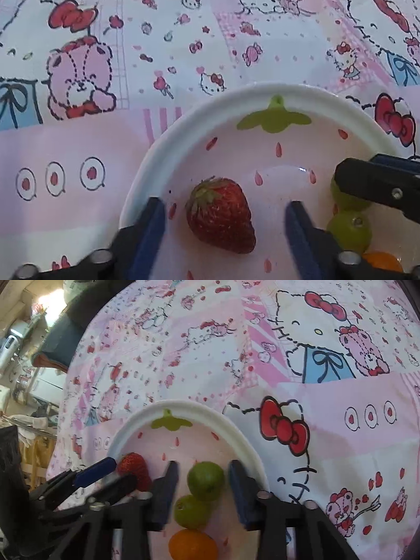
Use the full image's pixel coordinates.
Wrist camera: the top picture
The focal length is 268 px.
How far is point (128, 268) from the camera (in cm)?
7.2
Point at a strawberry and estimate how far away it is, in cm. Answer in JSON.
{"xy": [222, 215], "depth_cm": 12.3}
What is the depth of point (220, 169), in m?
0.156
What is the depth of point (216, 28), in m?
0.185
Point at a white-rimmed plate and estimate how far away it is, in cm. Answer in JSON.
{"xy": [153, 159], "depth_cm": 12.9}
